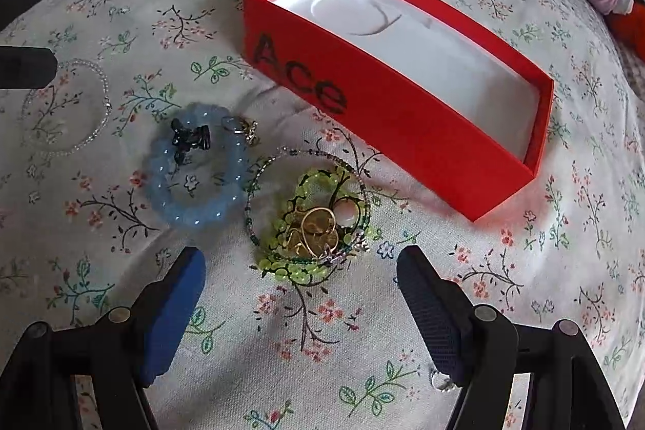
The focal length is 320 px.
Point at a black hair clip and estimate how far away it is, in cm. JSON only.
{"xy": [187, 137], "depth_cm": 16.4}
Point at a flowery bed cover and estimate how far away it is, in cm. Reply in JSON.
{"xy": [284, 377], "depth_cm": 11.4}
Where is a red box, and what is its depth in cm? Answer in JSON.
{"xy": [364, 93], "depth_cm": 15.2}
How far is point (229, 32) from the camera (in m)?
0.216
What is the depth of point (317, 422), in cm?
10.5
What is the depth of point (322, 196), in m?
0.151
